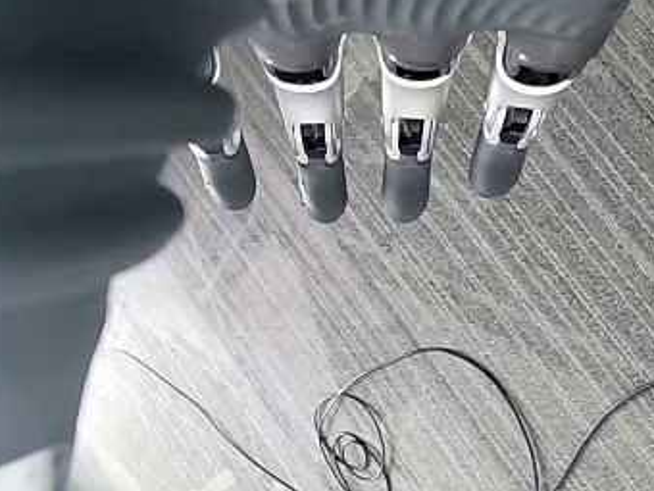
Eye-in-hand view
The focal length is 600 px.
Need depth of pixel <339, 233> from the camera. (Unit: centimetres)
100.4 centimetres
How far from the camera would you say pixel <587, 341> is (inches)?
30.0 inches
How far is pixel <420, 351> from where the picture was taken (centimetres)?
95.4 centimetres
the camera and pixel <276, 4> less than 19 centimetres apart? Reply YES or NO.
YES
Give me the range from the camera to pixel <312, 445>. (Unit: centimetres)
122.5 centimetres
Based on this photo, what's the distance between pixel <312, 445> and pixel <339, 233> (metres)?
0.491 metres
